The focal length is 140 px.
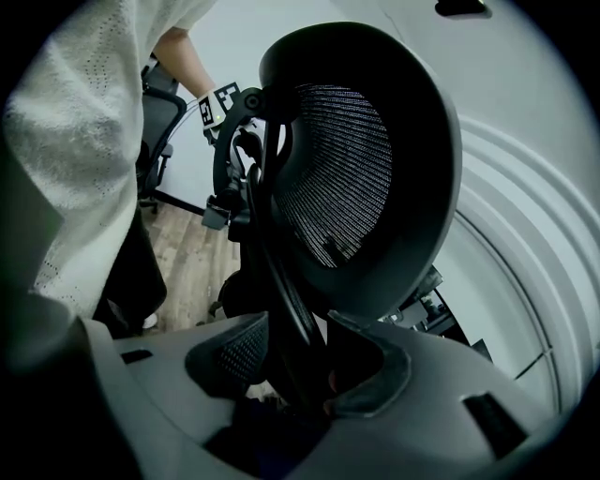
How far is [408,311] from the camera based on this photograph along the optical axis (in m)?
0.752

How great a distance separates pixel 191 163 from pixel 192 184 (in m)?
0.204

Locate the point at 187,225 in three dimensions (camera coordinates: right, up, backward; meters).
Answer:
(-1.102, 0.153, -1.184)

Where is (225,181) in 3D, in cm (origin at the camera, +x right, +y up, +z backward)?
(-14.5, 11.7, -24.8)

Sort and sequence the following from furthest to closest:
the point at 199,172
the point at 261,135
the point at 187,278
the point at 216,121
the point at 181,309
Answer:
the point at 199,172
the point at 187,278
the point at 181,309
the point at 261,135
the point at 216,121

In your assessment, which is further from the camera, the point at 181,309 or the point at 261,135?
the point at 181,309

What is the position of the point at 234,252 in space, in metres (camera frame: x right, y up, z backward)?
(-0.676, -0.122, -1.398)

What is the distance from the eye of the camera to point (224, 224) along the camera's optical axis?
4.648 feet

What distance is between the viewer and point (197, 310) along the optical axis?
787 mm

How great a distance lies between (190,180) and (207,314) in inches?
48.03

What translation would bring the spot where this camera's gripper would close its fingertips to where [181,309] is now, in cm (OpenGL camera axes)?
(-76.7, -39.8, -60.6)

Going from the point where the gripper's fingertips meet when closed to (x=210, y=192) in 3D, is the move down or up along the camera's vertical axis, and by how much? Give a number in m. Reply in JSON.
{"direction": "up", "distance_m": 0.544}

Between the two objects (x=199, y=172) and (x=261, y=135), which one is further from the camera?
(x=199, y=172)

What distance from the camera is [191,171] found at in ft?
3.519

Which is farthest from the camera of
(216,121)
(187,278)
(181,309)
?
(187,278)

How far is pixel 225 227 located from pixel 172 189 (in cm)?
71.1

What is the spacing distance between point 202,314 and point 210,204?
3.147 feet

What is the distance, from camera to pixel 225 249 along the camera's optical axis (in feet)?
4.392

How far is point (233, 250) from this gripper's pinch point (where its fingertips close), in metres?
1.467

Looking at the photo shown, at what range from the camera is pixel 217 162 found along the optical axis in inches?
9.12

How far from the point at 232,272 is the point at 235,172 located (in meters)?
1.151

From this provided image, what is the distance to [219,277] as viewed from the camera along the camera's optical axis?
1.095m

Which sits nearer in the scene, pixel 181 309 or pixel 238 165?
pixel 238 165

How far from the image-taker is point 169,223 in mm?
1033

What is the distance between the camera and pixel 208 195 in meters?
1.270

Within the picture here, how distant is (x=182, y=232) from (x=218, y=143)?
1274 millimetres
